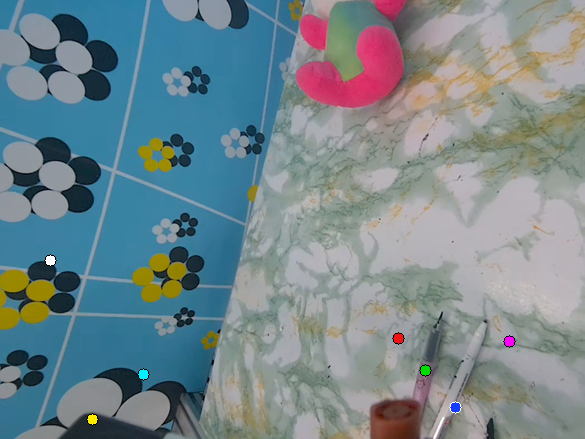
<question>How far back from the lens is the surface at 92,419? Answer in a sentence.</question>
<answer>The camera is 12.0cm from the surface at 92,419.</answer>
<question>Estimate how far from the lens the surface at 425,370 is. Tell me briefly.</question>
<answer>Looks like 28.3cm.</answer>
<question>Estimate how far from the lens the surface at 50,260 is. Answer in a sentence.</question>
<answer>Its depth is about 59.2cm.</answer>
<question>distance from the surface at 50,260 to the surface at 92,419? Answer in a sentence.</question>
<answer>I get 53.5cm.</answer>
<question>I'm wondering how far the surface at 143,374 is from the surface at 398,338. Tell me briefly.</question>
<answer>Looks like 50.0cm.</answer>
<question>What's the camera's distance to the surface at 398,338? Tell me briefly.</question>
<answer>32.4cm or so.</answer>
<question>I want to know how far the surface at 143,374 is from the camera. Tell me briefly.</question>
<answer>Roughly 67.6cm from the viewpoint.</answer>
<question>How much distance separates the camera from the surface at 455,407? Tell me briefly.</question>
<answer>Around 25.8cm.</answer>
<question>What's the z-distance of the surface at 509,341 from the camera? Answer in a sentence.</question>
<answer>The camera is 23.6cm from the surface at 509,341.</answer>
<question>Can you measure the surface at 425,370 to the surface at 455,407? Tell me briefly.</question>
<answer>Best guess: 3.5cm.</answer>
